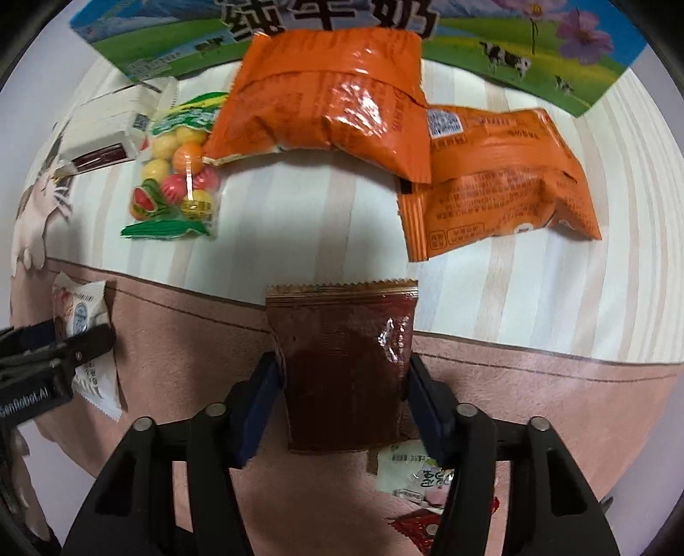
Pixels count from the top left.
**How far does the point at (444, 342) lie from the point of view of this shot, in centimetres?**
~12.3 centimetres

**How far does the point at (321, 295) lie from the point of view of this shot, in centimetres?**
~10.4 centimetres

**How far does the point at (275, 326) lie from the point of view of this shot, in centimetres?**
~10.6 centimetres

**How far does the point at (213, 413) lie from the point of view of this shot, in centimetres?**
~7.3 centimetres

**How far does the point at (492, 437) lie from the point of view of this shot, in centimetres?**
~5.8 centimetres

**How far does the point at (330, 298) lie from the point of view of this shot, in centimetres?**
~10.4 centimetres

